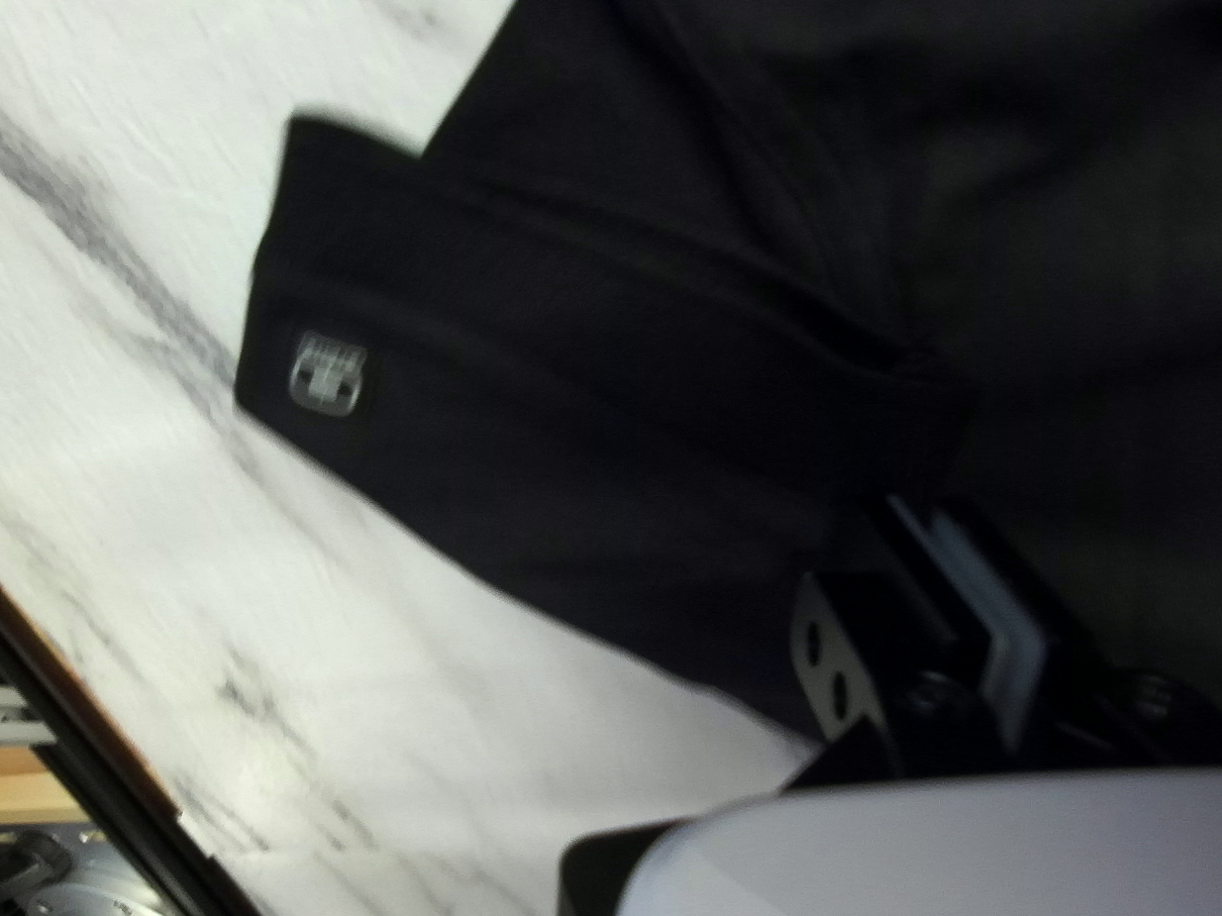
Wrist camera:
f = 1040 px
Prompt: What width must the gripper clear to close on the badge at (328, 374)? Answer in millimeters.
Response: About 18 mm.

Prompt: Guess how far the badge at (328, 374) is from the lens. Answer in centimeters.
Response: About 24.4 cm.

